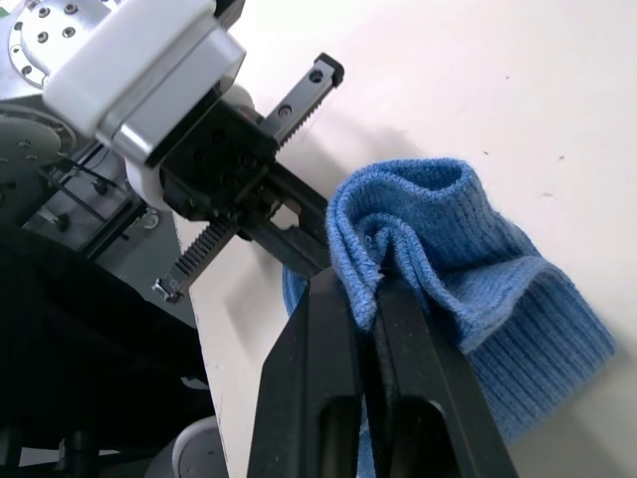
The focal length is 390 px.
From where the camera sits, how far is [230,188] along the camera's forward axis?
139 millimetres

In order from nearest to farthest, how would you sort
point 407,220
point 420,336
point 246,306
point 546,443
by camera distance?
point 420,336 < point 407,220 < point 546,443 < point 246,306

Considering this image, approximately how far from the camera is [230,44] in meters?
0.098

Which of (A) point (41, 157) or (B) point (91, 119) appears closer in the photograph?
(B) point (91, 119)

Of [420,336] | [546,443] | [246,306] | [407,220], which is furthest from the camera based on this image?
[246,306]

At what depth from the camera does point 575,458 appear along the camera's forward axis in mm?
104

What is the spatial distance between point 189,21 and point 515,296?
0.313ft

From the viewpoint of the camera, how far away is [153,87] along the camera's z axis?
0.093 m

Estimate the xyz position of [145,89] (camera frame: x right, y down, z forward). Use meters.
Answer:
(-0.042, -0.035, 0.093)

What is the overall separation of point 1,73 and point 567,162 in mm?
226

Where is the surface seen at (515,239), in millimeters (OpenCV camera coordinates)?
(48, 1, 95)

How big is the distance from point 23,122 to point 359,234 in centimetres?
17.1

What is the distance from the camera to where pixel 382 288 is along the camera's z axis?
76 mm

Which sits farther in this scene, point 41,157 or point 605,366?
point 41,157

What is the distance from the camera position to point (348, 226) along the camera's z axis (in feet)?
0.274

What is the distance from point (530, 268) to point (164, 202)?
131mm

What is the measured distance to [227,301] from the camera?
0.680ft

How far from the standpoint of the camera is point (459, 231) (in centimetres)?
8.7

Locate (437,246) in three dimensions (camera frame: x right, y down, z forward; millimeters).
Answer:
(27, 2, 90)

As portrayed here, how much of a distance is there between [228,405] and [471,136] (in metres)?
0.165

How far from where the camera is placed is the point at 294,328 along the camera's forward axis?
0.229ft

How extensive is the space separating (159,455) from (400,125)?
0.316 m

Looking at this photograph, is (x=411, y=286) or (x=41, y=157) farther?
(x=41, y=157)
